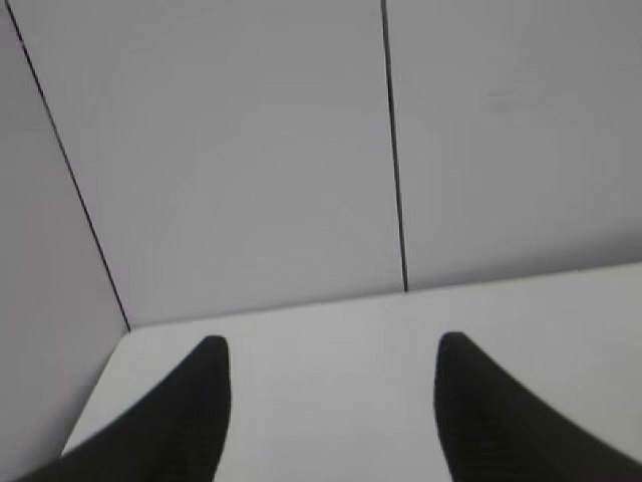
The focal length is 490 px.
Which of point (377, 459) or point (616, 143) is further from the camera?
point (616, 143)

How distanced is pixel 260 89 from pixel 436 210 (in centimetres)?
25.8

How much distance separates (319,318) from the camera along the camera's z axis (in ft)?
2.069

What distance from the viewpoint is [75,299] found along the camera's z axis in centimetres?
58.2

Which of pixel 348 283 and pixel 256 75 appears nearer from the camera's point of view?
pixel 256 75

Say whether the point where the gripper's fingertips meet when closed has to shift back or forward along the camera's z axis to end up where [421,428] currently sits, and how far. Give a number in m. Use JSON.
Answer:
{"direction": "forward", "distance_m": 0.338}

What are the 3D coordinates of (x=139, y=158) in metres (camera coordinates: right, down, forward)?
(-0.210, -0.077, 0.575)

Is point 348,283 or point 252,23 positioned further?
point 348,283

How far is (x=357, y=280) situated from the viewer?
2.165ft

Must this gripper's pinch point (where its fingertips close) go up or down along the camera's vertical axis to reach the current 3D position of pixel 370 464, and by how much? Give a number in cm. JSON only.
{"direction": "down", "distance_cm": 17.3}

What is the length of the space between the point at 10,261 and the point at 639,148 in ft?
2.287

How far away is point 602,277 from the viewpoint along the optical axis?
613mm

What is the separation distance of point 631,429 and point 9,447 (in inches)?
22.12

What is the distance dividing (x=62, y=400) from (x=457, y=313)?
45.9 centimetres

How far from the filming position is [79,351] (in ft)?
1.911

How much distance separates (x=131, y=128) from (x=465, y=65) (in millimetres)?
375

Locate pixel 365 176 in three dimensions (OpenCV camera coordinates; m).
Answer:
(0.053, -0.058, 0.590)

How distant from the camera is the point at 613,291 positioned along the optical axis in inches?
23.09

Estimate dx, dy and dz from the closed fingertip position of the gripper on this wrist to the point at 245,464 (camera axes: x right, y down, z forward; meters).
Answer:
(-0.072, 0.183, 0.334)

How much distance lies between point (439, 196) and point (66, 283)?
449 millimetres

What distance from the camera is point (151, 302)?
669 millimetres

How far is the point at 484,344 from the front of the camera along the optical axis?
0.542m

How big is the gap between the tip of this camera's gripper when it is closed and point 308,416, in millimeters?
404

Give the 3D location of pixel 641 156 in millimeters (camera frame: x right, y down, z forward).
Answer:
(380, -81, 590)

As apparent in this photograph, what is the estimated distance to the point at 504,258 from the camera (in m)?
0.651
